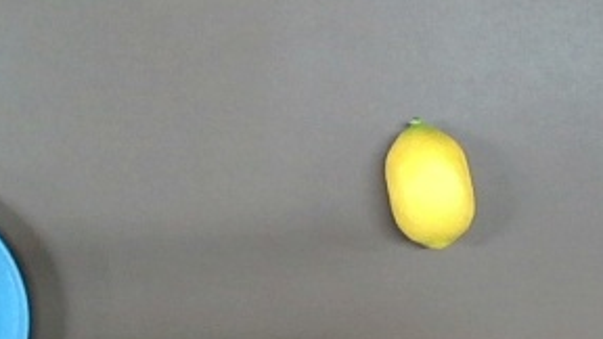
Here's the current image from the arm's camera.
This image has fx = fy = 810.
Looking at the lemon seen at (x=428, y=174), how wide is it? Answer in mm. The span of the lemon seen at (x=428, y=174) from edge to edge is 59 mm.
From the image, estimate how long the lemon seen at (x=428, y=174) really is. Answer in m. The actual length of the lemon seen at (x=428, y=174) is close to 0.093 m.
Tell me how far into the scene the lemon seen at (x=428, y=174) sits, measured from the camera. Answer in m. The lemon seen at (x=428, y=174) appears at a camera distance of 0.555 m.
